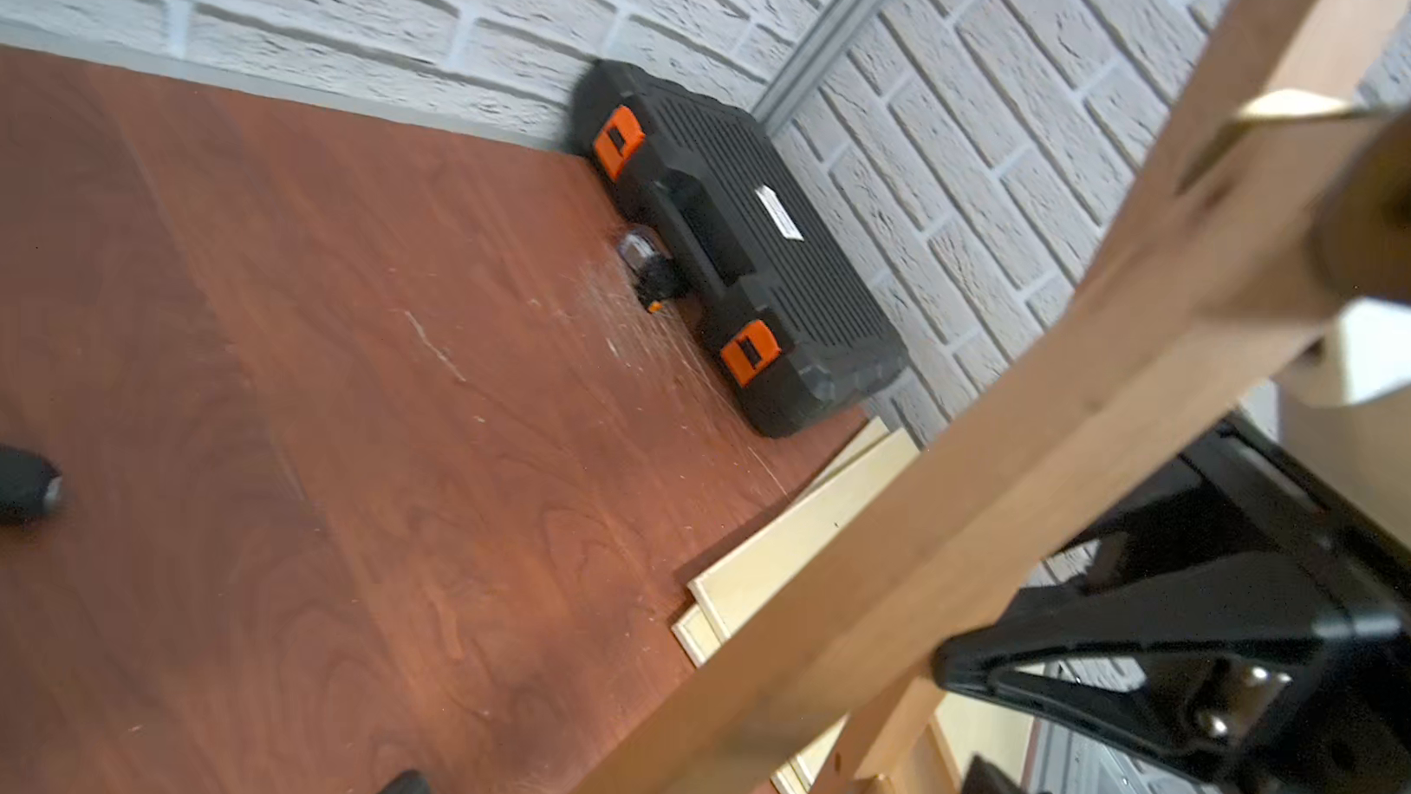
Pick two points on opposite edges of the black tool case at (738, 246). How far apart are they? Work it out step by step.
Physical size: about 36.5 cm
Edges: (619, 62), (842, 406)
Size in pixels = sqrt((842 - 619)^2 + (406 - 62)^2) = 410 px
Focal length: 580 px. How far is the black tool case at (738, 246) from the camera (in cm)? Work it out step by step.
Depth = focal length * physical size / size in pixels = 580 * 36.5 / 410 = 51.6 cm
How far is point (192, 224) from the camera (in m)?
0.303
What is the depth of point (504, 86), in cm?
51.5
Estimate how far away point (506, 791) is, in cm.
26.5
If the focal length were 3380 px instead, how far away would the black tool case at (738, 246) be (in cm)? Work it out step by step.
Depth = focal length * physical size / size in pixels = 3380 * 36.5 / 410 = 300.9 cm
